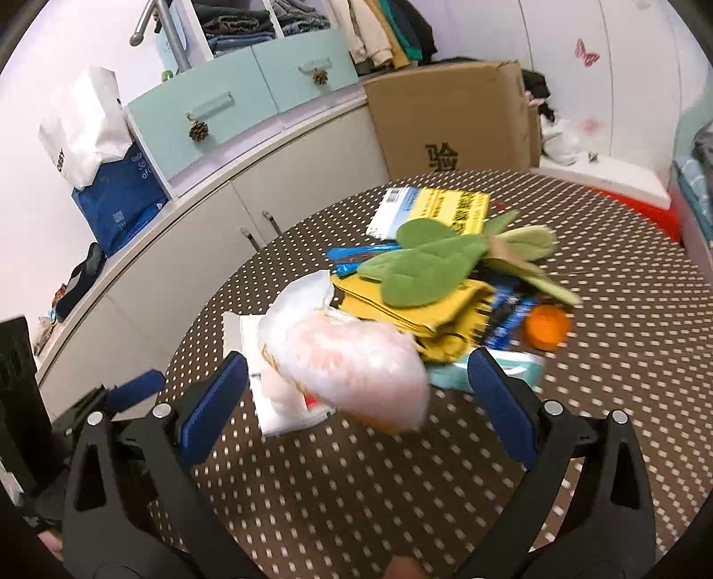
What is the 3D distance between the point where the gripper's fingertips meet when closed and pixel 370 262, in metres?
0.05

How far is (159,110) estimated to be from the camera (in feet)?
1.41

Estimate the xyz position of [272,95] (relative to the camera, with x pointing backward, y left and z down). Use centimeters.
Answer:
(-63.3, 24.4, -51.1)

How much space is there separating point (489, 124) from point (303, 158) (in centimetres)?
50.2

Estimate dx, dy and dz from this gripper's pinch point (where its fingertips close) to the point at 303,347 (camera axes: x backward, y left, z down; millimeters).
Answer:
(-3, 28, 0)

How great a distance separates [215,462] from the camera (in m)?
0.15

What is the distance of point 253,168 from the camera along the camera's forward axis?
1.912 feet

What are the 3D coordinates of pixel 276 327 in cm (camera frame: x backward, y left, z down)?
(-15.7, 4.8, 3.1)

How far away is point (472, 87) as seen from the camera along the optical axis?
1.717ft

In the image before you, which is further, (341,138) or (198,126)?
(341,138)

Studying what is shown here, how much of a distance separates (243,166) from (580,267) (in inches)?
25.35

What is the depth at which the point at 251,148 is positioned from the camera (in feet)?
2.18

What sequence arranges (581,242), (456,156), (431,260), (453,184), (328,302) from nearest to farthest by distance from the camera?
1. (431,260)
2. (328,302)
3. (581,242)
4. (453,184)
5. (456,156)

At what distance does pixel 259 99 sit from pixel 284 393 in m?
0.76

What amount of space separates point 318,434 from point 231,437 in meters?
0.07

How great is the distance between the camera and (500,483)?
97mm

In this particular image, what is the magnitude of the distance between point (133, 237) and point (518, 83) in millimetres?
1147

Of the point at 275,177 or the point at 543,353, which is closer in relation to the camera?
the point at 543,353

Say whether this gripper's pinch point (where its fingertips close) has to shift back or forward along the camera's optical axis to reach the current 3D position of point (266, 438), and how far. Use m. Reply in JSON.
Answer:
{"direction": "forward", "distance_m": 0.028}

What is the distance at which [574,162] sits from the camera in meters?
0.81

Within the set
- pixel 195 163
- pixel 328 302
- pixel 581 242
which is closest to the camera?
pixel 328 302

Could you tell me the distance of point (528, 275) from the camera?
14.7 cm

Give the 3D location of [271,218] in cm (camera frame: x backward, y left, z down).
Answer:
(-64.5, 21.2, -13.9)

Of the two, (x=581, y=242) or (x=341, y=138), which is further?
(x=341, y=138)

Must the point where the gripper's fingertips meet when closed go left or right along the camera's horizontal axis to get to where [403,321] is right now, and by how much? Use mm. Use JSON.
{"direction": "right", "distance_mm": 20}

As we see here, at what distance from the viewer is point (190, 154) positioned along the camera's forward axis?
538 mm

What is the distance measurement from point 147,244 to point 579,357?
0.67 meters
